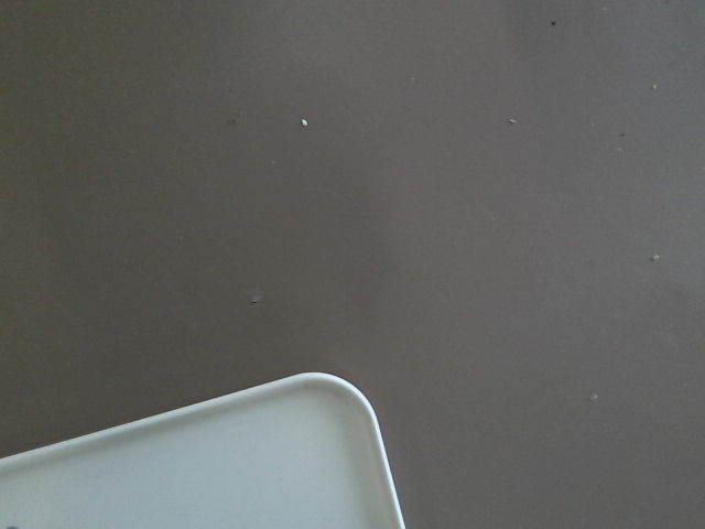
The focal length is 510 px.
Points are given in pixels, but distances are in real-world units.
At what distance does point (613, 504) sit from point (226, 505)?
0.222 m

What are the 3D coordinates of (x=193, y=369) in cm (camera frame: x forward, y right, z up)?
(27.8, -8.8, -5.8)

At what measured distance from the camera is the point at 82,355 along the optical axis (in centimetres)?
27.5

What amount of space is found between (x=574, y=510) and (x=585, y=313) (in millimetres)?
115

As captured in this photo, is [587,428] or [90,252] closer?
[90,252]

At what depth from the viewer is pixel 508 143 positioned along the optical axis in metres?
0.283

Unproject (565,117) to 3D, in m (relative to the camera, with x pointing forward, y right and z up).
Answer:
(0.285, 0.118, 0.081)

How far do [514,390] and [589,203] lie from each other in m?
0.114

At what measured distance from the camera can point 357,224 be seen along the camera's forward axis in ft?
0.921

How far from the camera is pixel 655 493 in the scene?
297 mm

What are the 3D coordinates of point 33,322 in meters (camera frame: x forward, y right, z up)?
(0.272, -0.172, -0.032)

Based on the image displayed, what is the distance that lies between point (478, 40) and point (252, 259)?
173 mm

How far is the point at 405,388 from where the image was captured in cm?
28.6

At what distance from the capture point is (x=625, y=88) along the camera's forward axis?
28.6 cm

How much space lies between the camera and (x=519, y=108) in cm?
28.3

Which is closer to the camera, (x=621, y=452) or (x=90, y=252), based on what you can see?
(x=90, y=252)

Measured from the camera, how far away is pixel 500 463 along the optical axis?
29.1cm

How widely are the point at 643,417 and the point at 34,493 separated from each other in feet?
1.127

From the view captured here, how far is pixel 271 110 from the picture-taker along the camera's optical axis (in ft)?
0.905

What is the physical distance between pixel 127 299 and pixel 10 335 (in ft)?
0.212
